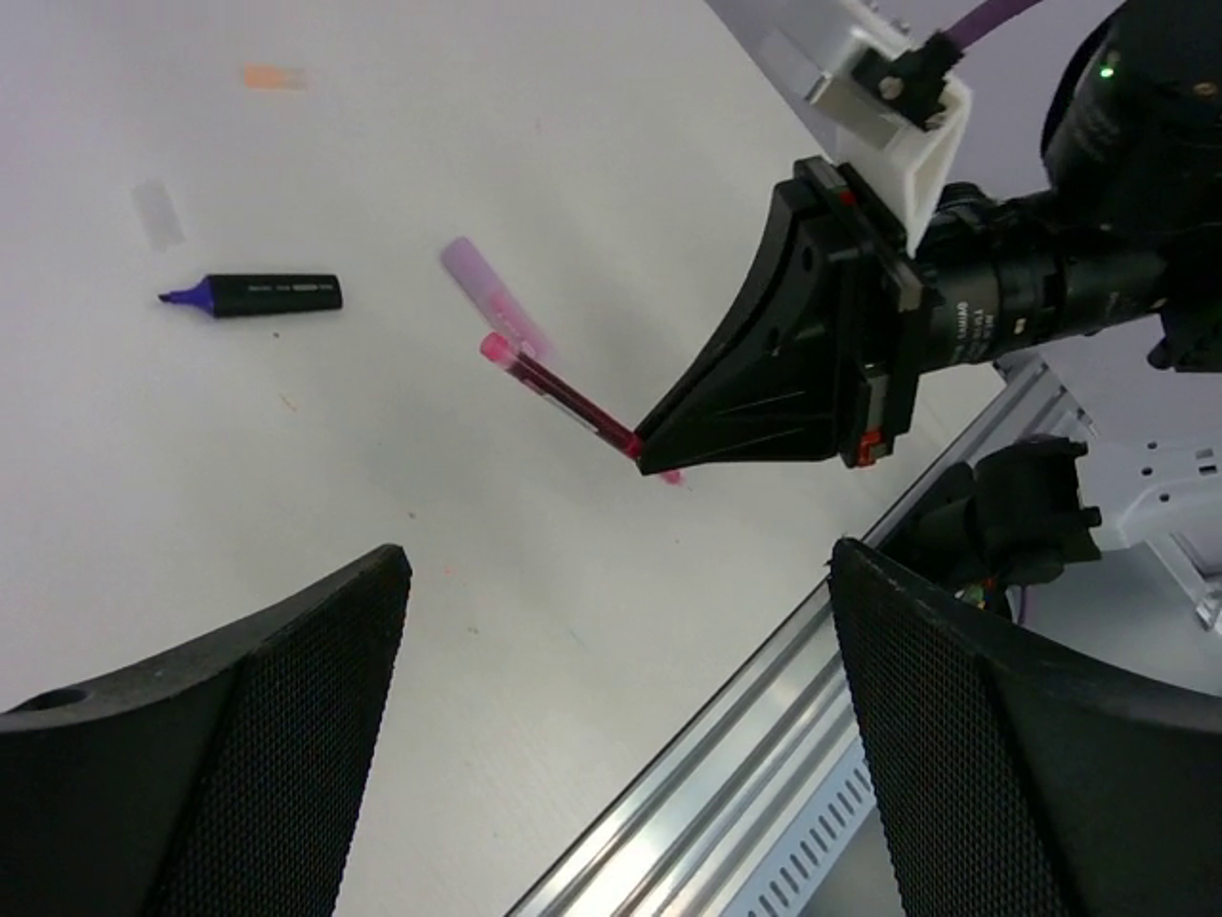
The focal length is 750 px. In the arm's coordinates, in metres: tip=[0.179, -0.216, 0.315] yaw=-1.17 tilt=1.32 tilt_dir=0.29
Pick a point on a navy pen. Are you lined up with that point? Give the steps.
Navy pen: at (222, 295)
Going straight down, the gripper lands at: (394, 709)
Offset right in the image: about -0.127 m
Offset up in the image: about 0.222 m
Image right, in the arm's axes = (cos(yaw), sin(yaw)) = (cos(-1.17), sin(-1.17)) = (0.390, -0.921)
Image up, in the arm's axes = (-sin(yaw), cos(yaw)) = (0.921, 0.390)
Move = offset right * image right + offset up * image up = -0.127 * (0.390, -0.921) + 0.222 * (0.921, 0.390) = (0.155, 0.204) m
Target = tip + move = (0.179, -0.216) + (0.155, 0.204) = (0.334, -0.012) m
Length of the move = sqrt(0.155^2 + 0.204^2) = 0.256 m
Lined up (within 0.02 m)? 0.256 >= 0.02, so no
